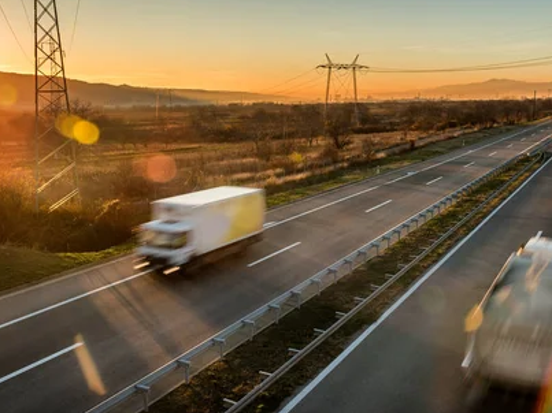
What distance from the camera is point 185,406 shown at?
373 inches

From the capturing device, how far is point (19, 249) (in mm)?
18979

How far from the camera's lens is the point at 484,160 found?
156 ft

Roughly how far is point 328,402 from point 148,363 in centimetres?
461

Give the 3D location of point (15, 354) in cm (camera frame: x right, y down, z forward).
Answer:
(-649, 371, 1185)

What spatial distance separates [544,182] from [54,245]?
3306cm

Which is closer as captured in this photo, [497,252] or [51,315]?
[51,315]

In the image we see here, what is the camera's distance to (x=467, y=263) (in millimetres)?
17459

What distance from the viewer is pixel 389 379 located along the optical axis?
10175 mm

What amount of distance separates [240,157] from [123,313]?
44.2m

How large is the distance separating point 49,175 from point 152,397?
39.0 metres

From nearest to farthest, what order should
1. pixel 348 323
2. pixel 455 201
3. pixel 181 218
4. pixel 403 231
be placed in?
pixel 348 323
pixel 181 218
pixel 403 231
pixel 455 201

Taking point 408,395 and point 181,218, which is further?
point 181,218

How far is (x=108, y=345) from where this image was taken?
12274mm

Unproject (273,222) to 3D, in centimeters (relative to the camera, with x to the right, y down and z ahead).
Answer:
(-13, 84, 2493)

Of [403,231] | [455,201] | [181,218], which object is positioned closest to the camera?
[181,218]

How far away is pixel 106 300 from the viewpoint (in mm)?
15183

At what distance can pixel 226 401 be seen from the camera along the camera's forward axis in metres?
9.49

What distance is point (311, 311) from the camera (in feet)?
45.2

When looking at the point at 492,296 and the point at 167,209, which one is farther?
the point at 167,209

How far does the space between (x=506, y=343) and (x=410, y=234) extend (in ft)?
43.8

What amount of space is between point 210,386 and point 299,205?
19.4 m

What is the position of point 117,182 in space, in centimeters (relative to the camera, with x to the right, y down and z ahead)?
(-1174, -179, 3468)
